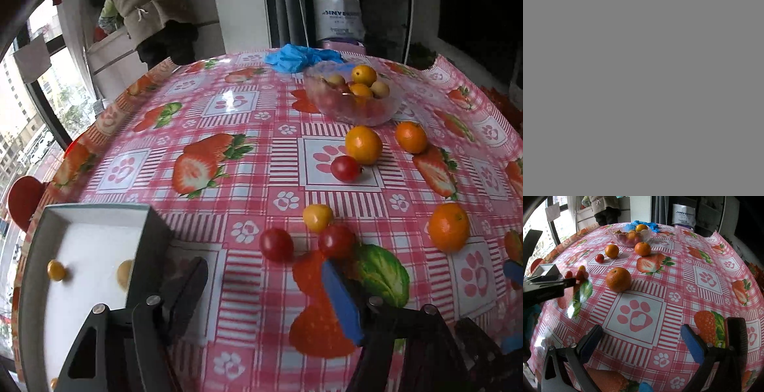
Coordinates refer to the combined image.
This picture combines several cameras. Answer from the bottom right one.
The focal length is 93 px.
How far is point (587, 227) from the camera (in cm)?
40.3
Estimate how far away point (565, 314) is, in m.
0.123
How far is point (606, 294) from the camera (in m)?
0.145
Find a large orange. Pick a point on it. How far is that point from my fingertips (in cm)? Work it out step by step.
Where the fingertips would meet: pixel (641, 324), depth ≈ 12.9 cm
Large orange: pixel (618, 279), depth ≈ 12.4 cm
Ahead = object depth - fingertip depth = 12.4 - 12.9 = -0.5 cm
Right of the fingertips ≈ -3.2 cm
Down from the fingertips ≈ -6.3 cm
Straight-line distance = √(ahead² + right² + down²) = √((-0.5)² + (-3.2)² + (-6.3)²) = 7.1 cm
